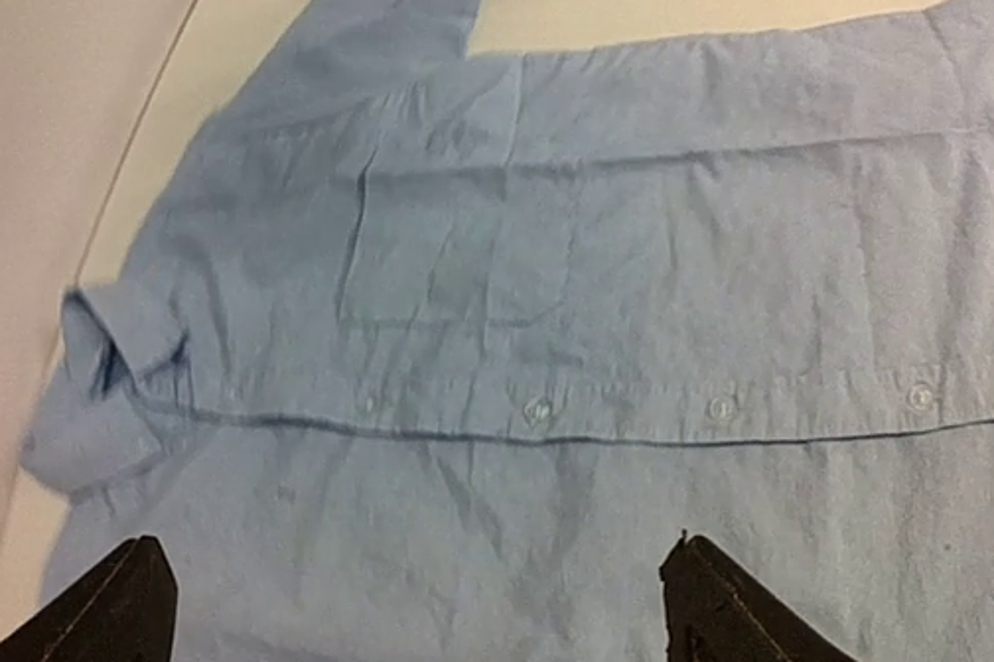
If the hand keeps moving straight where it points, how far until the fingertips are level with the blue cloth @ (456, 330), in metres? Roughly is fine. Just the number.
0.22
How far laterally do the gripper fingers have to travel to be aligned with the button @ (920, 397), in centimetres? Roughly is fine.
right: 21
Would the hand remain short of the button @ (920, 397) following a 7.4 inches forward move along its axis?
No
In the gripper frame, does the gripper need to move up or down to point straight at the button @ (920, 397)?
down
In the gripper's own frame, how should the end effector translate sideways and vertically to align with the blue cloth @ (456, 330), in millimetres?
right: 20 / down: 98
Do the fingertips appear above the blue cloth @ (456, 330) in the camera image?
No
